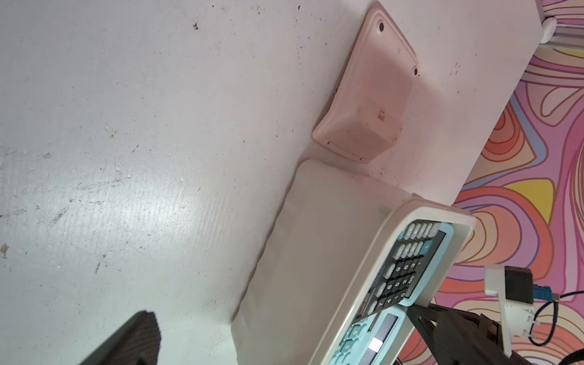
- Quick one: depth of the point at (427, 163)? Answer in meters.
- 0.485 m or so.
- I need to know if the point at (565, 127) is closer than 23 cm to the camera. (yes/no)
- No
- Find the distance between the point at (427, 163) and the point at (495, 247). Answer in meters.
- It's about 0.364 m.
